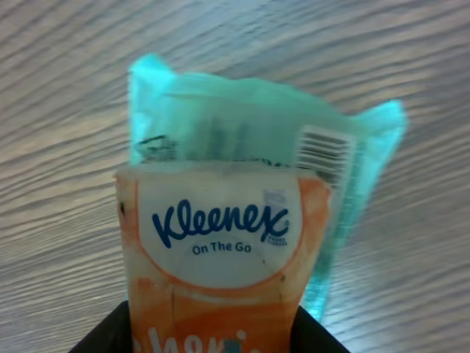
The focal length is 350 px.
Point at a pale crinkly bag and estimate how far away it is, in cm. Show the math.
Position in the image: (224, 221)
Endpoints: (127, 273), (310, 273)
Apparent size = 310 − 127 = 183 px
Physical size ≈ 4.3 cm
Depth = focal length × physical size / apparent size = 350 × 4.3 / 183 = 8.2 cm
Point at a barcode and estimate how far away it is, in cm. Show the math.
Position in the image: (324, 144)
Endpoints: (297, 149), (349, 164)
Apparent size = √((349 − 297)² + (164 − 149)²) = 54 px
Physical size ≈ 1.6 cm
Depth = focal length × physical size / apparent size = 350 × 1.6 / 54 = 10.4 cm
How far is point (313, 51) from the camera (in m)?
0.184
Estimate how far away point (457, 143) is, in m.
0.190
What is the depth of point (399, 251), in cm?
21.2
